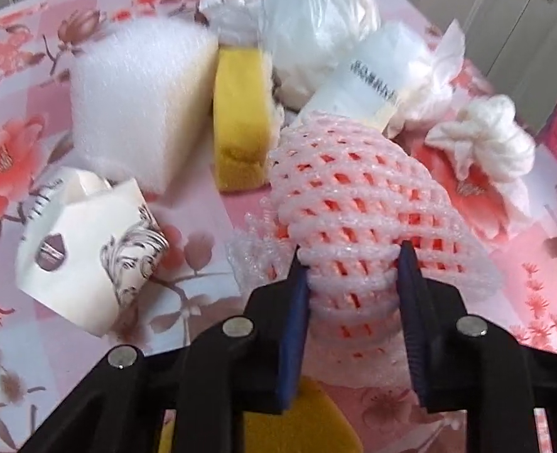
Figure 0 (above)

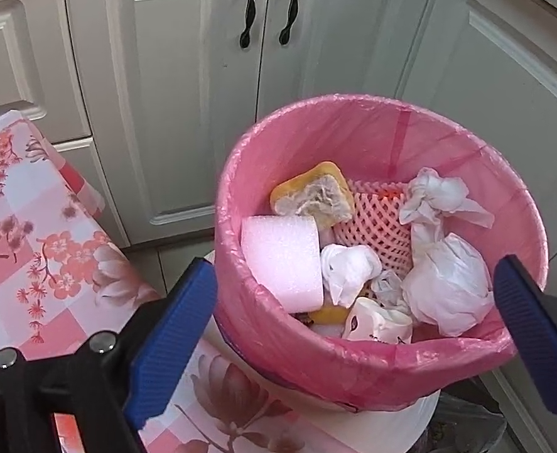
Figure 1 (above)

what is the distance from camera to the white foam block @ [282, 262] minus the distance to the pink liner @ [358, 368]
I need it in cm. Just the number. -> 12.1
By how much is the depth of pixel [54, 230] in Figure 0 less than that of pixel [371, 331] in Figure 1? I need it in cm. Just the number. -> 15.9
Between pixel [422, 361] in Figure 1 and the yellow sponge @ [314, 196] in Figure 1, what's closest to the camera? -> pixel [422, 361] in Figure 1
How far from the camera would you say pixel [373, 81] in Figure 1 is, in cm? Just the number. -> 69.5
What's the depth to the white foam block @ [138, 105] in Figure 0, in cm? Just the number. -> 15.2
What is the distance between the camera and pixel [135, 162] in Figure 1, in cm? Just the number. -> 67.5
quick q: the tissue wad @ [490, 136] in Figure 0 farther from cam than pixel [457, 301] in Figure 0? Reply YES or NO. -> YES
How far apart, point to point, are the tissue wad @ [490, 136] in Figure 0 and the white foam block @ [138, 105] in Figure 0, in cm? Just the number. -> 18.1
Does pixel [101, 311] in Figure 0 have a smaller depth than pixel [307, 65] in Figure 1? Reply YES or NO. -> YES
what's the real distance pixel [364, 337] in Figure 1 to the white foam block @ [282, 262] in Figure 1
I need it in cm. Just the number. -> 8.8
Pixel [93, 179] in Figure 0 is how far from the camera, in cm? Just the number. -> 17.4
